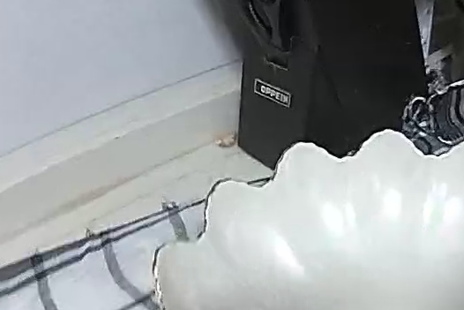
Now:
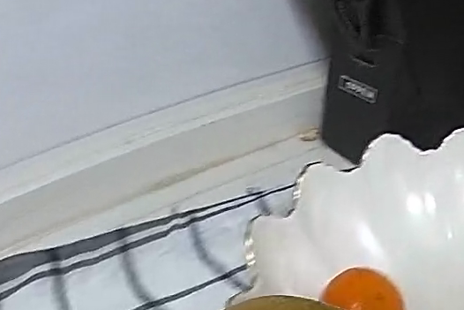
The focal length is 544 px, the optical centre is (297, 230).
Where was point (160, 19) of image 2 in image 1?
[64, 33]
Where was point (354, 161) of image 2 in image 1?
[270, 168]
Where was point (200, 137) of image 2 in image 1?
[113, 151]
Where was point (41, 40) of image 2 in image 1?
out of view
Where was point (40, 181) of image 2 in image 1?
out of view
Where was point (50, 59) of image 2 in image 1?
out of view
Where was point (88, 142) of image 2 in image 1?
out of view
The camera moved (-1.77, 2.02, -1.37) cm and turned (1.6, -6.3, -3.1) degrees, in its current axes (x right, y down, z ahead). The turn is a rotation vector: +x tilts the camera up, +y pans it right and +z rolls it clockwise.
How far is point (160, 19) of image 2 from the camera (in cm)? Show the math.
Match in image 1: (64, 33)
Lens distortion: too large to triangulate
Depth by eye ≈ 39.5 cm
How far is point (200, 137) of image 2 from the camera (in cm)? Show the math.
Match in image 1: (113, 151)
Lens distortion: too large to triangulate
Depth by eye ≈ 45.9 cm
